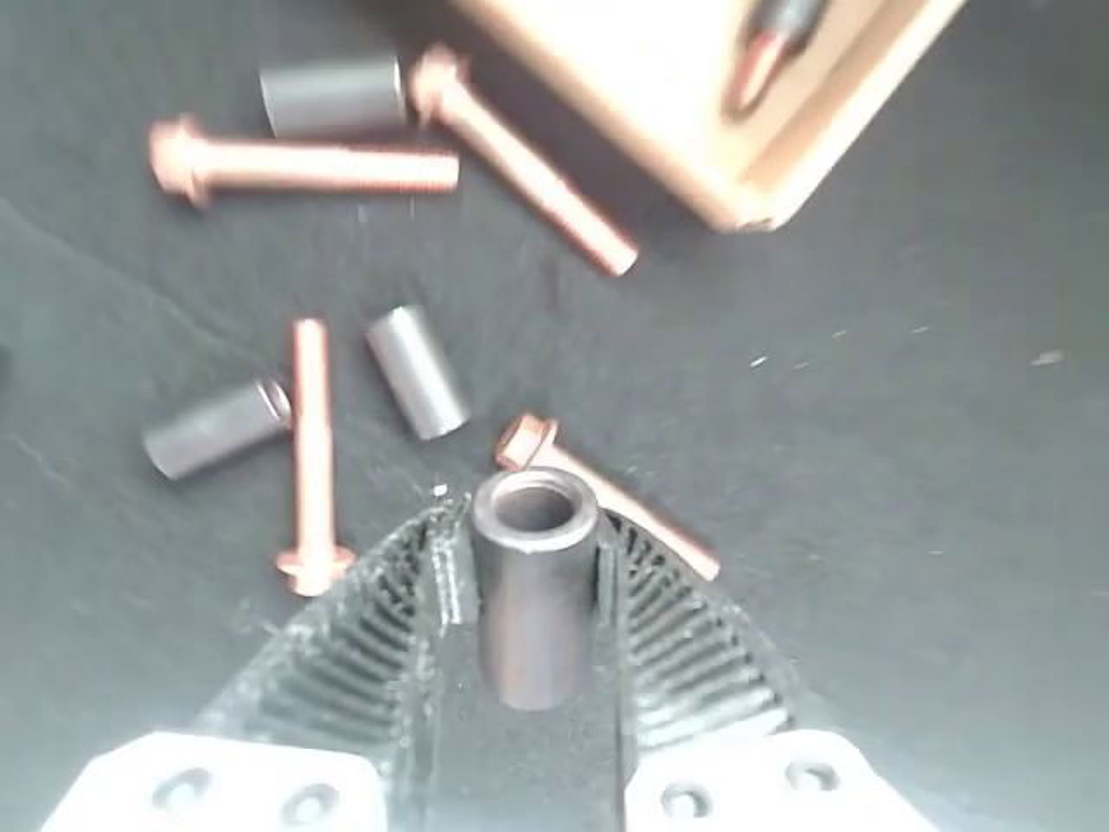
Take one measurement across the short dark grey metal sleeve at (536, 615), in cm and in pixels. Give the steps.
Real span ≈ 4.2 cm
Edges: (536, 468), (536, 709)
Apparent span = 709 − 468 = 241 px
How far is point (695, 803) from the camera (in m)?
0.077
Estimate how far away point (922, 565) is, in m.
0.250
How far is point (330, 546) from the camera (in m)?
0.222
